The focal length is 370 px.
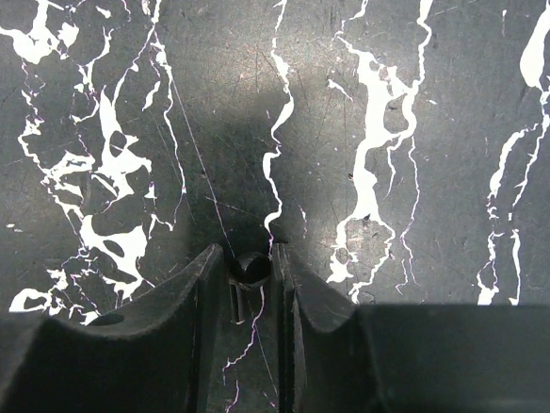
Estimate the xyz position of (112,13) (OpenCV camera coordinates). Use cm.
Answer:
(-5.8, -6.9, 13.0)

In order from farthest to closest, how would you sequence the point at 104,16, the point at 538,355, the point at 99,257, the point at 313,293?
the point at 99,257, the point at 104,16, the point at 313,293, the point at 538,355

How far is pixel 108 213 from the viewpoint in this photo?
14.8cm

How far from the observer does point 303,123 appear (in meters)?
0.141

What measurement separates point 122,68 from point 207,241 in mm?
73

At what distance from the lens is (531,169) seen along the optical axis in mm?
146

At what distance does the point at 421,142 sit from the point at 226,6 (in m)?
0.088

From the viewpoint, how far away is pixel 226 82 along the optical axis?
137 millimetres

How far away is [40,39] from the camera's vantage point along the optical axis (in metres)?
0.132

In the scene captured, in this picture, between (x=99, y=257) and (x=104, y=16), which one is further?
(x=99, y=257)

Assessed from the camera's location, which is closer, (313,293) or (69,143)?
(313,293)

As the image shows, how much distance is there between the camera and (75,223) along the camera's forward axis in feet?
0.487

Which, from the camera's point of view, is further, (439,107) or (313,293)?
(439,107)

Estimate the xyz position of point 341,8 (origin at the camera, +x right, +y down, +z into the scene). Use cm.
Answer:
(2.3, -7.0, 13.1)

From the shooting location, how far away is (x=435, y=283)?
158mm

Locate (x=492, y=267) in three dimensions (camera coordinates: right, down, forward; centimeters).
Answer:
(9.1, 2.6, 15.6)

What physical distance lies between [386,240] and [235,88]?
0.085m

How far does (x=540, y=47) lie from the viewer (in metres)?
0.136

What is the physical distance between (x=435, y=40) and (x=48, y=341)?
147mm

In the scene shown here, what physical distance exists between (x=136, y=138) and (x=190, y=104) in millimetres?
25

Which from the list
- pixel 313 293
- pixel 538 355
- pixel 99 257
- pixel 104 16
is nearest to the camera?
pixel 538 355

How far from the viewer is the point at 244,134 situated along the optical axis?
5.56 inches

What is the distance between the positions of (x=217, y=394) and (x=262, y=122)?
12.4 centimetres
